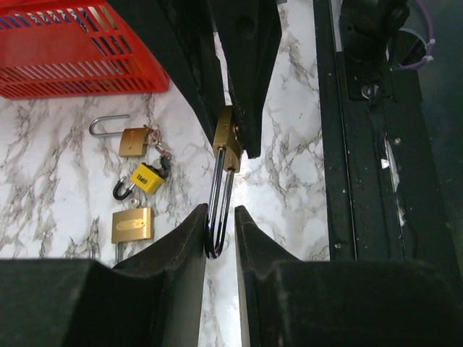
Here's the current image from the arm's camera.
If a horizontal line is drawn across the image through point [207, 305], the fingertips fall above it.
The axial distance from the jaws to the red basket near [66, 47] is 0.351 meters.
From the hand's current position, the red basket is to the left.
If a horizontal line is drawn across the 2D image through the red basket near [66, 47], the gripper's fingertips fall below it.
